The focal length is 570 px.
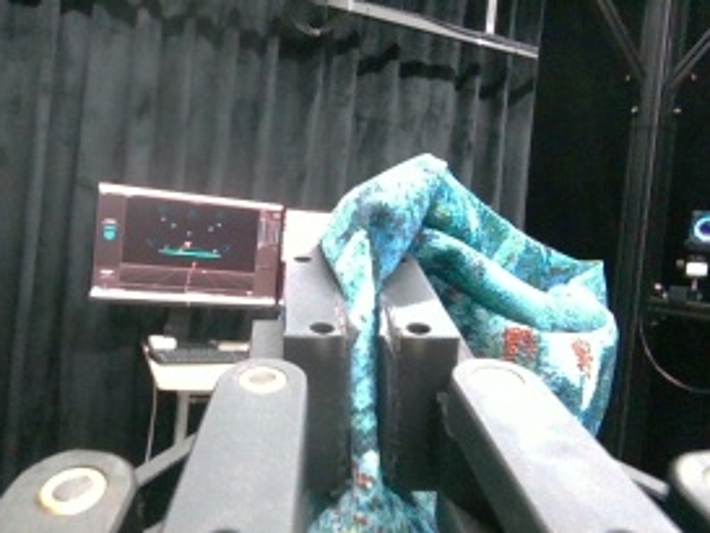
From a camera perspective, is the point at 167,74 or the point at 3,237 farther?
the point at 167,74

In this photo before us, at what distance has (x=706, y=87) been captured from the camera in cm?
146.7

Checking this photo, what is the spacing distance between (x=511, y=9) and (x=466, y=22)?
0.20 m

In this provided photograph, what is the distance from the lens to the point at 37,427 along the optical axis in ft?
5.74

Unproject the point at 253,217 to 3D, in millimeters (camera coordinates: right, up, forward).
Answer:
(-335, 161, 1819)

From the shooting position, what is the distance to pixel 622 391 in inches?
59.51

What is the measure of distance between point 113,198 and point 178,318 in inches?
17.66

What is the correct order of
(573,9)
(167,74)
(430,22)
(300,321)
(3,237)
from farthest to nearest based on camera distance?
(430,22) → (167,74) → (3,237) → (573,9) → (300,321)

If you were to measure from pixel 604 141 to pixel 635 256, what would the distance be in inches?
11.93

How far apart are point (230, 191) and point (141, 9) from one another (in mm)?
675

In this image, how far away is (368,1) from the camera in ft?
7.14

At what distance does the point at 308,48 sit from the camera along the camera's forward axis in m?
2.09

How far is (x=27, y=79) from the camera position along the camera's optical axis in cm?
166.9

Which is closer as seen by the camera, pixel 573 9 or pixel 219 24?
pixel 573 9

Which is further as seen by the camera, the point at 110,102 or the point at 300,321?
the point at 110,102

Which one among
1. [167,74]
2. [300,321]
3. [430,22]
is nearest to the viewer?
[300,321]

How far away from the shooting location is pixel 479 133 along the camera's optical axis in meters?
2.48

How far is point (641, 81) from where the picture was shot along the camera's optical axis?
60.46 inches

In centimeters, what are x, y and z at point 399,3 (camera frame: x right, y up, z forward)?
(16.8, 103.6, 224.3)

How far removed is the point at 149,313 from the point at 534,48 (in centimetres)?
191.5

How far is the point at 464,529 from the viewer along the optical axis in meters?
0.07

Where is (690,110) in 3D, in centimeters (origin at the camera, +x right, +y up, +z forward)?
(82.9, 39.0, 149.8)

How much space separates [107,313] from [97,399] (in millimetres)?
294
